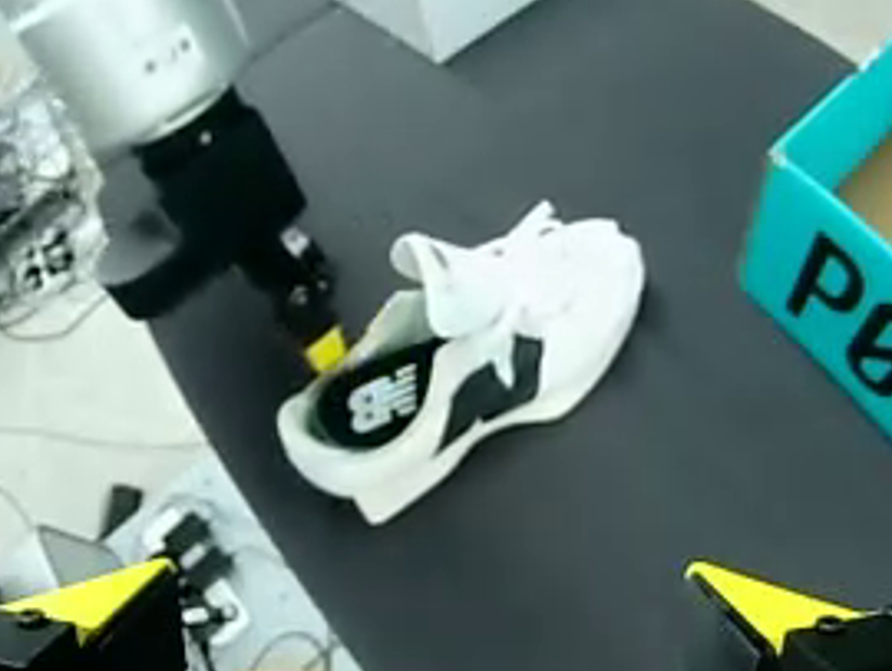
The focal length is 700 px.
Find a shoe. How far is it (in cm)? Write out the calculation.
Position in the image: (507, 328)
Edge pixels: (361, 506), (561, 222)
Apparent size = sqrt((561 - 361)**2 + (506 - 222)**2) = 347 px
Physical size ~ 24.6 cm
Depth = focal length * physical size / apparent size = 700 * 24.6 / 347 = 49.6 cm
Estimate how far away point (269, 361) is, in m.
0.587
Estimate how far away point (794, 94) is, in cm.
58.8
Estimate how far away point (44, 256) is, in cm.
178.8
